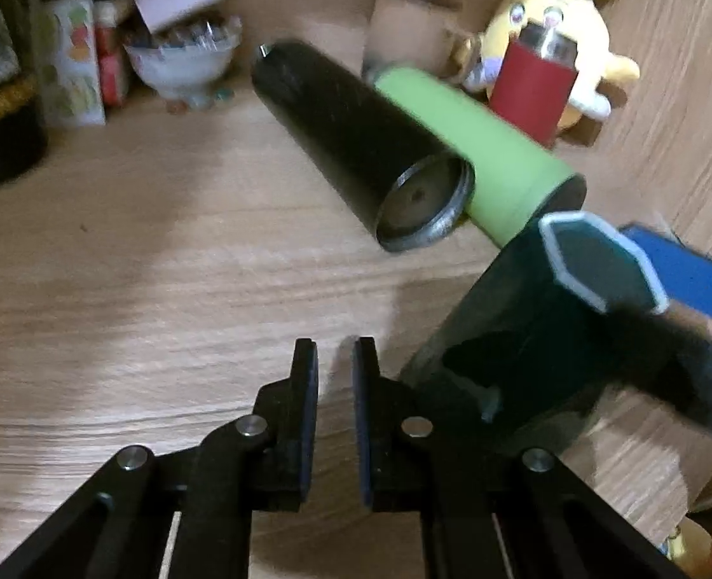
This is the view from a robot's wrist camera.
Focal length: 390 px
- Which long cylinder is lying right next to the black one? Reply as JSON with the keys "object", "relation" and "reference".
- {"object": "green cylinder", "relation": "next to", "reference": "black cylinder"}
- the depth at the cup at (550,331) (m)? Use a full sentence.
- Seen from the camera, the cup at (550,331) lies at a depth of 0.087 metres.
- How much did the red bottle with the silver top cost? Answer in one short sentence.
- I can't tell its price from the photo.
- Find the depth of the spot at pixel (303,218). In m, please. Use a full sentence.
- Along the camera's viewing axis, the spot at pixel (303,218) is 0.215 metres out.
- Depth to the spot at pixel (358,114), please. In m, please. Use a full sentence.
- The spot at pixel (358,114) is at a depth of 0.195 metres.
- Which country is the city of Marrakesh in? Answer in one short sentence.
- Marrakesh is in Morocco.
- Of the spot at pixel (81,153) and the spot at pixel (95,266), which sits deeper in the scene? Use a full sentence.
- Between the spot at pixel (81,153) and the spot at pixel (95,266), the greater distance from the camera belongs to the spot at pixel (81,153).
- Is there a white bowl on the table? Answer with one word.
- Yes
